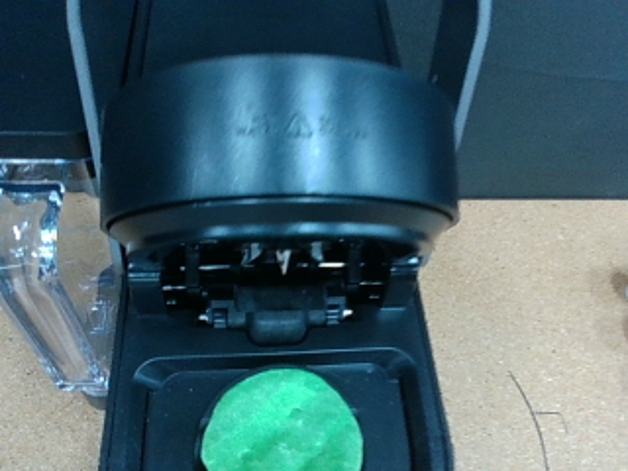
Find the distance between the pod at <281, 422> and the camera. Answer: The pod at <281, 422> sits about 210 millimetres away.
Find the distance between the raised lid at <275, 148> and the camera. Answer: The raised lid at <275, 148> sits about 135 millimetres away.
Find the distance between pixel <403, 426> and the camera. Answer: Pixel <403, 426> sits about 223 millimetres away.
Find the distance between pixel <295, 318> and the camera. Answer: Pixel <295, 318> sits about 224 millimetres away.
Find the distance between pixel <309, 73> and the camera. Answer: Pixel <309, 73> sits about 136 millimetres away.
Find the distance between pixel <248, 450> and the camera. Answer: Pixel <248, 450> sits about 203 millimetres away.
